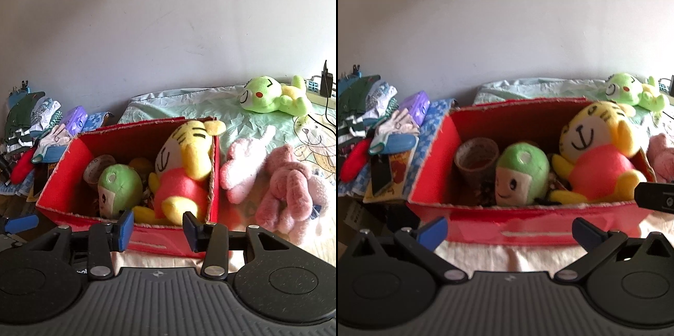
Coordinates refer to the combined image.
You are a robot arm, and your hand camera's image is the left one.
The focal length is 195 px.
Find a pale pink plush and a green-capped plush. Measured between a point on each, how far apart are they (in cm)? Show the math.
Pale pink plush: pixel (245, 164), depth ≈ 29.2 cm
Green-capped plush: pixel (117, 185), depth ≈ 29.0 cm
Offset across the image ≈ 20.4 cm
Depth offset = 29.2 - 29.0 = 0.2 cm
Total distance = sqrt(offset across the image^2 + depth offset^2) = sqrt(20.4^2 + 0.2^2) = 20.4 cm
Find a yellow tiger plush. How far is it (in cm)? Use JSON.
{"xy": [185, 169], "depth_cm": 24.5}
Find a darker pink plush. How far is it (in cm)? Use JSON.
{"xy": [292, 190], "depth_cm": 22.3}
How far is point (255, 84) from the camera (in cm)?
42.0
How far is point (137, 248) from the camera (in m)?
0.30
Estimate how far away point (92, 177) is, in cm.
43.6
